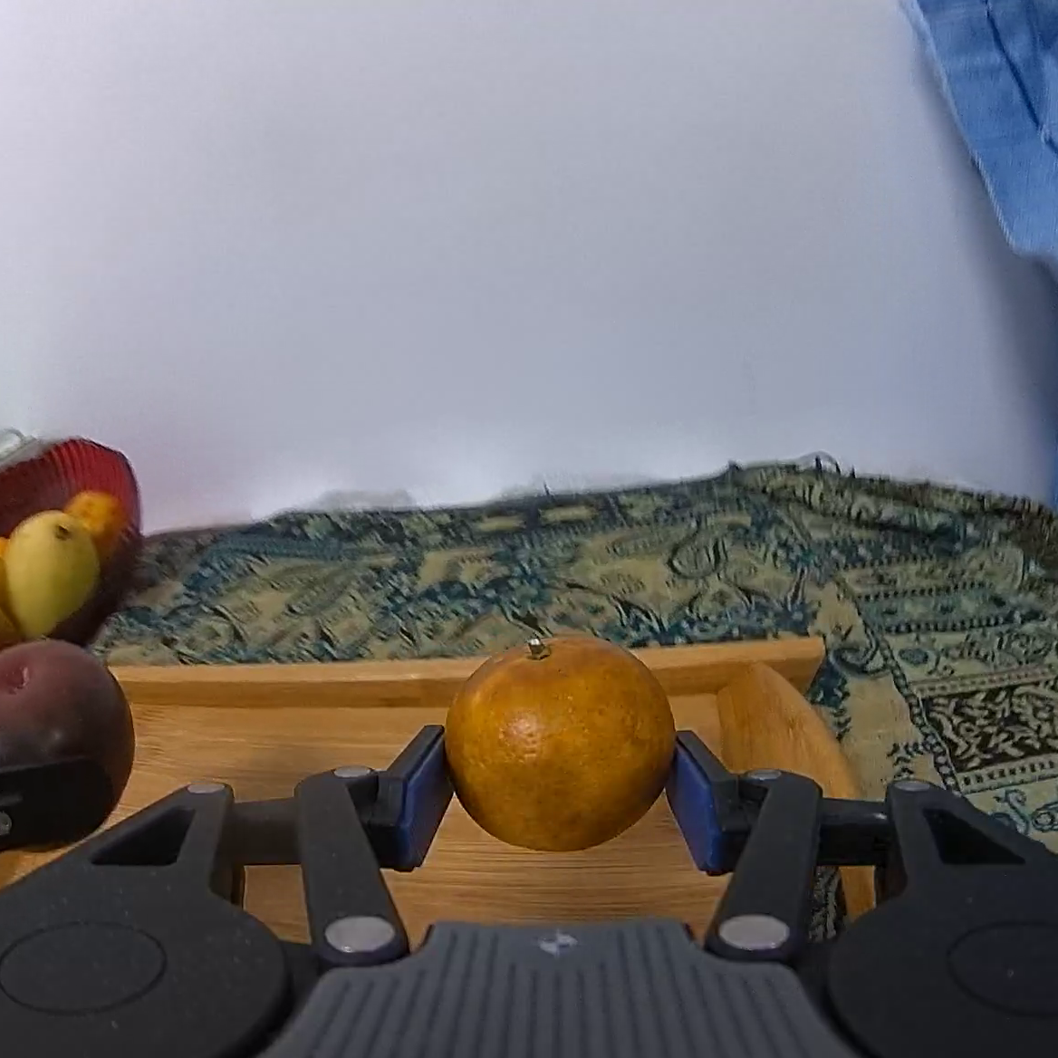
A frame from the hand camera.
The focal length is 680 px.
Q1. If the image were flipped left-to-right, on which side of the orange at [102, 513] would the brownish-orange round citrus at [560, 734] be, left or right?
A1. left

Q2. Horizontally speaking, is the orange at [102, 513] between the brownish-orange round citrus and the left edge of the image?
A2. yes

